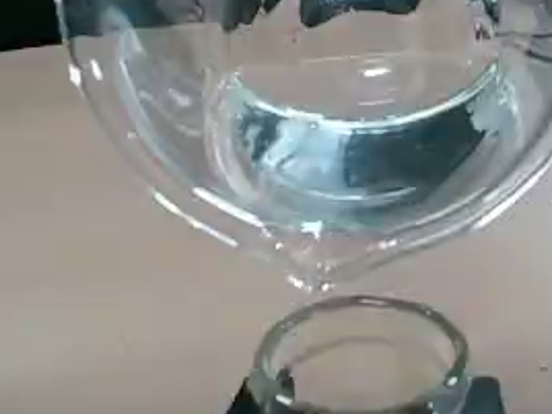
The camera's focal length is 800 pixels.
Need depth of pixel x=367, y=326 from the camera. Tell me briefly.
Close to 15.6 centimetres.
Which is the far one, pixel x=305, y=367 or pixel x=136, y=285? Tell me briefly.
Farther: pixel x=136, y=285
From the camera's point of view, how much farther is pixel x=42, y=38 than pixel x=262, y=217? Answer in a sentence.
Pixel x=42, y=38 is farther by 104.8 centimetres.
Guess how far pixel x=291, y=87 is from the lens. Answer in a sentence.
It's 19.4 centimetres away.
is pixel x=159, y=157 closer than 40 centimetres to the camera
Yes.
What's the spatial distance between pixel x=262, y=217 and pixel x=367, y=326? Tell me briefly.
4.1 centimetres
